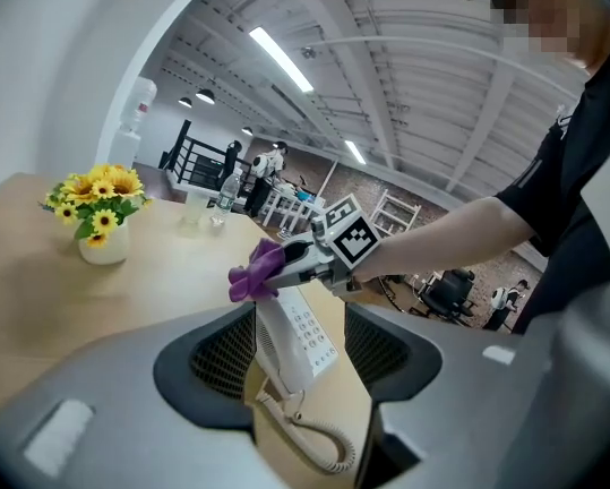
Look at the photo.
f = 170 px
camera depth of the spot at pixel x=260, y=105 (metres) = 3.9
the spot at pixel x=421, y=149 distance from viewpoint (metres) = 3.0
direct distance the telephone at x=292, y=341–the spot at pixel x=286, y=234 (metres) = 3.3
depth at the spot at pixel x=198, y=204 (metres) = 0.5
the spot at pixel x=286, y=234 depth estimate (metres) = 3.6
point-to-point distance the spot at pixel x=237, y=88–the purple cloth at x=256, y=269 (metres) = 5.3
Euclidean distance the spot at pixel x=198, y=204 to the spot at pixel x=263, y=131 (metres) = 5.8
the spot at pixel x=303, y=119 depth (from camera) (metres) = 4.1
